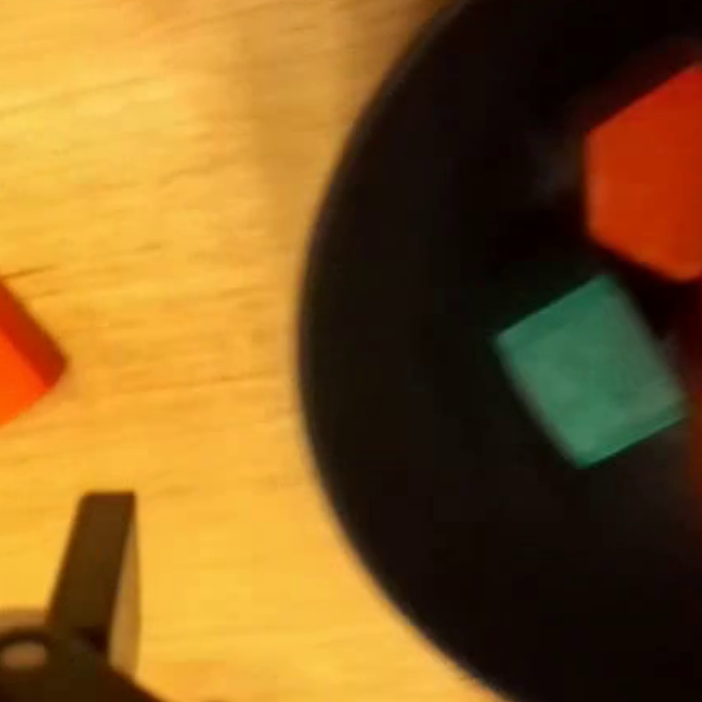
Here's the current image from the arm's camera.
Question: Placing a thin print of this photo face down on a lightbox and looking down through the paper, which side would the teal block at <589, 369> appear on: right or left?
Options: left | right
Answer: left

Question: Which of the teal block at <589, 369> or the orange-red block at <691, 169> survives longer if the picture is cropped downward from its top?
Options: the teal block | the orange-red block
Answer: the teal block

